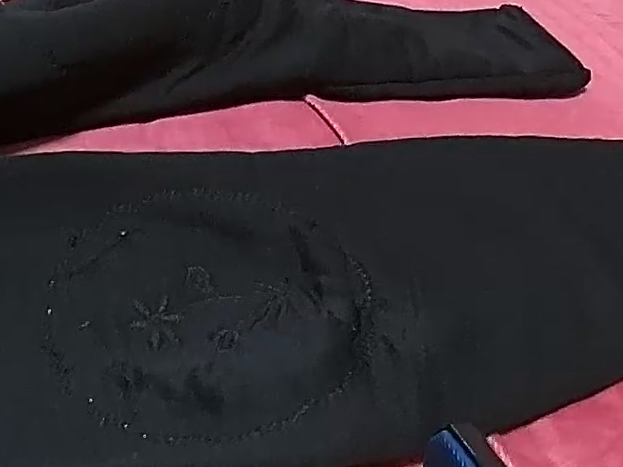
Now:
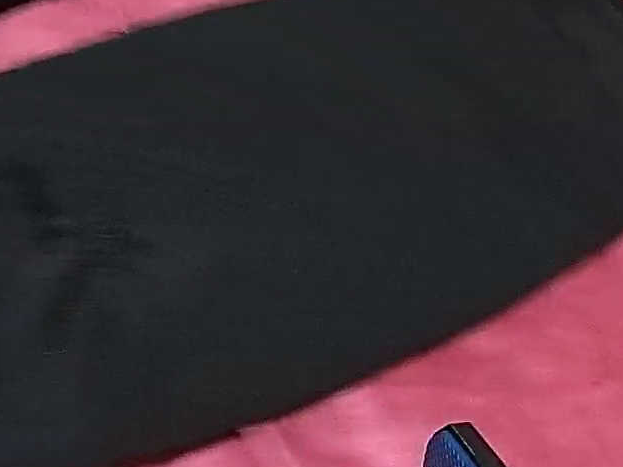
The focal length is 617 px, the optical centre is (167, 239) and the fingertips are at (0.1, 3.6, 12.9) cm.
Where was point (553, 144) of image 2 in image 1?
out of view
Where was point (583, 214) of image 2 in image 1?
out of view
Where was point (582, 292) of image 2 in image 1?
out of view
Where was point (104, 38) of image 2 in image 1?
[333, 144]
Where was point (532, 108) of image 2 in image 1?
out of view
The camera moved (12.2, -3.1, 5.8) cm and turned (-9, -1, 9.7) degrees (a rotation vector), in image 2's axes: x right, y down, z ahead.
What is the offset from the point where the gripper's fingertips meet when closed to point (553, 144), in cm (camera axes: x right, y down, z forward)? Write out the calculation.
In image 1: out of view, so can't triangulate
Depth ≈ 20.8 cm
Right of the camera ≈ 15.4 cm
Down from the camera ≈ -3.8 cm
From the fingertips = (right, down, depth) - fingertips = (15.4, -3.8, 20.8) - (0.1, 3.6, 12.9) = (15.3, -7.4, 7.9) cm
Between the fingers? no
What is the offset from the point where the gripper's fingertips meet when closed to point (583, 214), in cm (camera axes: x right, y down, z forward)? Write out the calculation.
In image 1: out of view, so can't triangulate
Depth ≈ 19.1 cm
Right of the camera ≈ 15.5 cm
Down from the camera ≈ -0.9 cm
From the fingertips = (right, down, depth) - fingertips = (15.5, -0.9, 19.1) - (0.1, 3.6, 12.9) = (15.4, -4.5, 6.2) cm
Between the fingers? no
